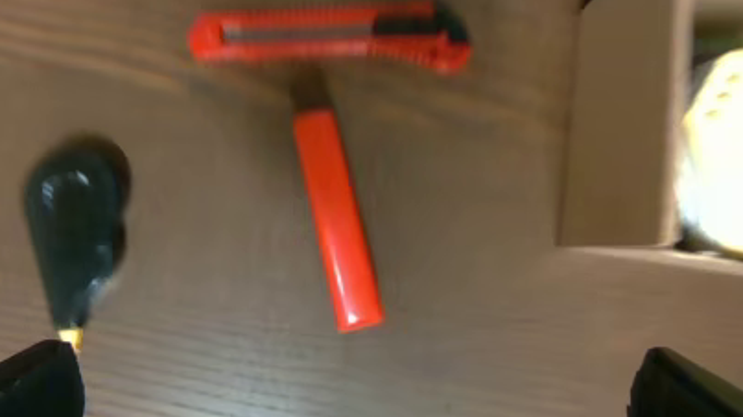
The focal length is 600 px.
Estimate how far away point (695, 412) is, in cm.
7.9
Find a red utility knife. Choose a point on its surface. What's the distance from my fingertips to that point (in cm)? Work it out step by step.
Where the fingertips would meet: at (347, 377), depth: about 9.5 cm
Red utility knife: at (408, 32), depth: about 31.9 cm
Ahead = object depth - fingertip depth = 31.9 - 9.5 = 22.4 cm
Right of the fingertips: about 3.0 cm
Down from the fingertips: about -10.4 cm
Total distance = sqrt(ahead^2 + right^2 + down^2) = sqrt(22.4^2 + 3.0^2 + (-10.4)^2) = 24.9 cm
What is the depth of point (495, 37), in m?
0.333
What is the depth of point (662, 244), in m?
0.222
